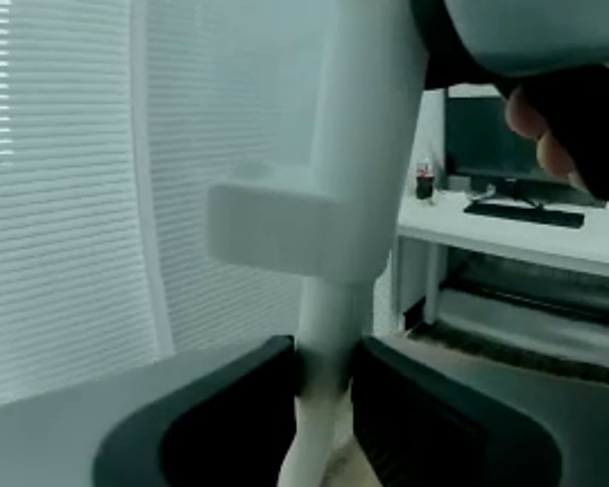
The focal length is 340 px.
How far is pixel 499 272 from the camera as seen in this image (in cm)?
224.0

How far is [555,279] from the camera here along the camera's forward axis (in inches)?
78.98

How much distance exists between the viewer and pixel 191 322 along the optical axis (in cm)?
97.8

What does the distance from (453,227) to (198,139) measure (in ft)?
2.913

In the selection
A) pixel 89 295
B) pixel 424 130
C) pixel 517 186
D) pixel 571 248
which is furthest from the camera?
pixel 424 130

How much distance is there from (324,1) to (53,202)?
1.069 metres

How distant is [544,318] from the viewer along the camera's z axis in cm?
168.5

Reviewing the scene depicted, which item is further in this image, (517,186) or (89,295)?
(517,186)

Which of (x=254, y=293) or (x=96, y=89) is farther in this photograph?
(x=254, y=293)

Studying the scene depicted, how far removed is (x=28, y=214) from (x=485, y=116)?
5.267 feet

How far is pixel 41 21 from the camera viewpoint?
51.9cm

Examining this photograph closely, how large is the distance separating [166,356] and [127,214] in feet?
1.337

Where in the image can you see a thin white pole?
(358, 87)

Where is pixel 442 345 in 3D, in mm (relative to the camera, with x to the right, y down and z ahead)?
(709, 555, 1725)

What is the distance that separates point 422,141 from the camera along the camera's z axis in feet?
5.379

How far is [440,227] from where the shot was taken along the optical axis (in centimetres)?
115.3

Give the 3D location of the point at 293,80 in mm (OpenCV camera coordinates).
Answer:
(-43, -526, 1019)

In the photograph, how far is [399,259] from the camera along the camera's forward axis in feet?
5.647
